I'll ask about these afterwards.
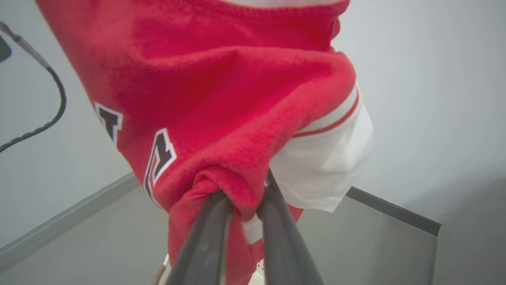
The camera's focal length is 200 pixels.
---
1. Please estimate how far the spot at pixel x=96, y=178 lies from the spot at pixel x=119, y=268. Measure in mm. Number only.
321
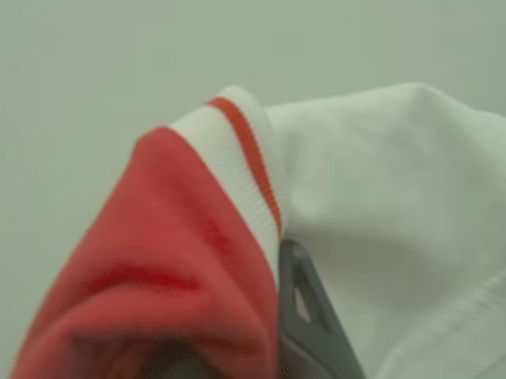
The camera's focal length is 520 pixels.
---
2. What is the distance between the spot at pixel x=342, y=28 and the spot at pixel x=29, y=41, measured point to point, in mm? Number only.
257
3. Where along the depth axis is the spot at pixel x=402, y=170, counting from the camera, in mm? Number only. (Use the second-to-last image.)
495
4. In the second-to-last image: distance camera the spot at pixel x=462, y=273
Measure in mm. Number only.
333
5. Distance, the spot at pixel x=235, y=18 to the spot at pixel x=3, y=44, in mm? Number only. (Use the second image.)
191
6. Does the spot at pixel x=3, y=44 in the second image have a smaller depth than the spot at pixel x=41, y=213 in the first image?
yes
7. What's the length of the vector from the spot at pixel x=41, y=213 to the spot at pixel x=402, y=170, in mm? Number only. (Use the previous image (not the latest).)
1022
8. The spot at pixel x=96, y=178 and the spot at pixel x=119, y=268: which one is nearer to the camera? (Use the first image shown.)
spot at pixel x=119, y=268
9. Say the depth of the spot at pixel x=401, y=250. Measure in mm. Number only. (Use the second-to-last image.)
515
